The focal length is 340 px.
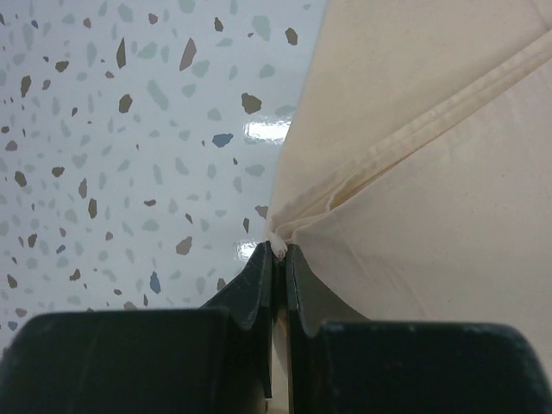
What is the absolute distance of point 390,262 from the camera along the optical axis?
0.23 metres

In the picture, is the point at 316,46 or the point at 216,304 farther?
the point at 316,46

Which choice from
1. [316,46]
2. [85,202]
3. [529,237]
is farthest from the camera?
[85,202]

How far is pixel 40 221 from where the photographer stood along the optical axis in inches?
14.78

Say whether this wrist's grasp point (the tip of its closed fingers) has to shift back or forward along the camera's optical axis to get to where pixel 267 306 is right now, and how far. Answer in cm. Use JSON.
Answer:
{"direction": "back", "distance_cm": 6.4}

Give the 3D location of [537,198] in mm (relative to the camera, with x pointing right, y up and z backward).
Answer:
(152, 8, -200)

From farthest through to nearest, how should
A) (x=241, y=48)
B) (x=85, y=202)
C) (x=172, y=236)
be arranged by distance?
(x=85, y=202) → (x=172, y=236) → (x=241, y=48)

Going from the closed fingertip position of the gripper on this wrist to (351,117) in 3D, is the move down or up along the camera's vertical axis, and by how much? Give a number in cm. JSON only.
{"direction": "up", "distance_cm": 8.3}

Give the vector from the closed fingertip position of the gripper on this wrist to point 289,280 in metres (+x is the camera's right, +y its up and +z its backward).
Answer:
(0.003, -0.003, 0.048)

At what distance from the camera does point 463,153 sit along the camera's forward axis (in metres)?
0.21

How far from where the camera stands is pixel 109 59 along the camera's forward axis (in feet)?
1.04

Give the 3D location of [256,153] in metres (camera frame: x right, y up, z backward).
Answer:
(-0.021, 0.047, -0.274)

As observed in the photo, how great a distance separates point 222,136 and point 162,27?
0.368 feet

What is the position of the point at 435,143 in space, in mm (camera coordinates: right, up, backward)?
(97, 43, -213)

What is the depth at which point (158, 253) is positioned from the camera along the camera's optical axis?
1.054ft

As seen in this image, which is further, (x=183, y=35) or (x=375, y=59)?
(x=183, y=35)

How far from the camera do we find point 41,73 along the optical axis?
1.148 feet

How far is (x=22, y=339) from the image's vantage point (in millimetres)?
33

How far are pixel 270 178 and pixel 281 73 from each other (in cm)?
8.1

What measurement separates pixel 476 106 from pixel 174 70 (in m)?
0.24

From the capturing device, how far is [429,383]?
1.17 inches

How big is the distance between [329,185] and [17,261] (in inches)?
15.39

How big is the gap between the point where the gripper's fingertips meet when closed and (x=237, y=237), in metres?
0.14

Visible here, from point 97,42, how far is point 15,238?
0.25m

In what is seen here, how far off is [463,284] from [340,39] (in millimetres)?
184

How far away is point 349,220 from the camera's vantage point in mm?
229

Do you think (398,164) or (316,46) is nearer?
(398,164)
